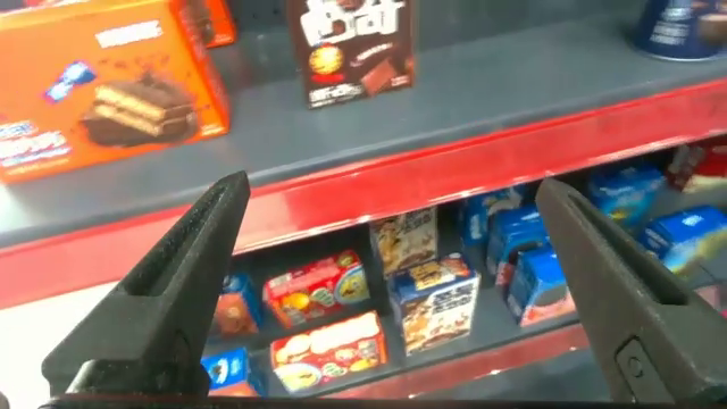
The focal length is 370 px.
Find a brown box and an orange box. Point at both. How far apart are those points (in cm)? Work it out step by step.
Brown box: pixel (347, 51), depth ~ 27.0 cm
Orange box: pixel (101, 85), depth ~ 24.0 cm
Offset in the image plane ~ 16.2 cm
Depth offset = 27.0 - 24.0 = 3.0 cm
Straight-line distance = sqrt(offset in the image plane**2 + depth offset**2) = sqrt(16.2**2 + 3.0**2) = 16.5 cm
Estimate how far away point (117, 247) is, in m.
0.24
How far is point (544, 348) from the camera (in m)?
0.58
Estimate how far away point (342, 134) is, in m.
0.27
